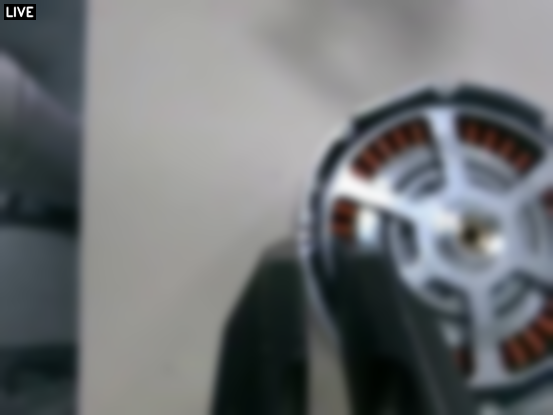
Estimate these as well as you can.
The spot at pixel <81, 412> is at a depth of 9 cm.
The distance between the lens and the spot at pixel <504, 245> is 10 cm.
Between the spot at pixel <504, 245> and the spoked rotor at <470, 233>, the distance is 1 cm.
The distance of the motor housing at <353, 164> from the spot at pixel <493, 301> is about 5 cm.
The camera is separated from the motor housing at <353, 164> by 11 cm.
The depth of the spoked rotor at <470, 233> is 10 cm.
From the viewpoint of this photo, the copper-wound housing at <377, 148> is 11 cm away.
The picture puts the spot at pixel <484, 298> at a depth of 10 cm.
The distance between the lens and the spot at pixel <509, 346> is 10 cm.
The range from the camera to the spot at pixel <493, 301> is 11 cm.
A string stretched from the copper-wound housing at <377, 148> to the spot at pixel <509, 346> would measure 6 cm.
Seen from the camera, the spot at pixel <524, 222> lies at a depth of 11 cm.
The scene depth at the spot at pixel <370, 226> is 11 cm.
